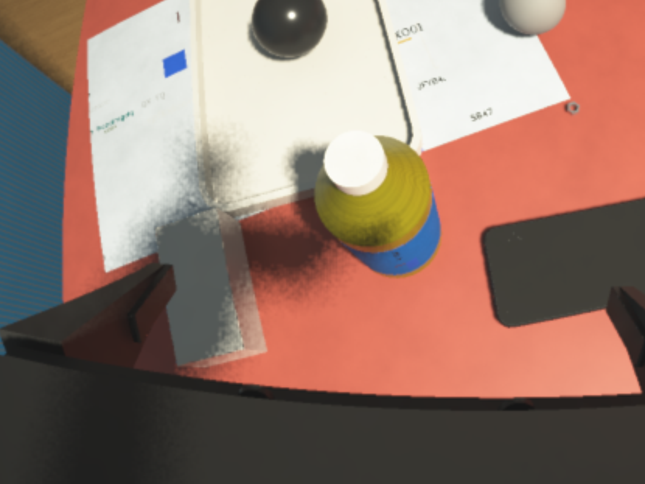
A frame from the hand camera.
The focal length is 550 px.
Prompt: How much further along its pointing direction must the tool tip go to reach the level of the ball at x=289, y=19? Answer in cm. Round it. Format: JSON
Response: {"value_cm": 34}

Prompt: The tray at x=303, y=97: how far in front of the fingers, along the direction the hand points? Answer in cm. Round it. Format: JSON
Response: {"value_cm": 36}

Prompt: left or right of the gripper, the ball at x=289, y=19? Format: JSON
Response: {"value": "left"}

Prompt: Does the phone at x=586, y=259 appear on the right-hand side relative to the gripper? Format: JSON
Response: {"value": true}

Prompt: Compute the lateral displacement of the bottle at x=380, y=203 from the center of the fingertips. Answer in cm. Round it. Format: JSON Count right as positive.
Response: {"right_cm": -1}

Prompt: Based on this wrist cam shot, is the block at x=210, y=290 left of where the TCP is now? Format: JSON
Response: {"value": true}

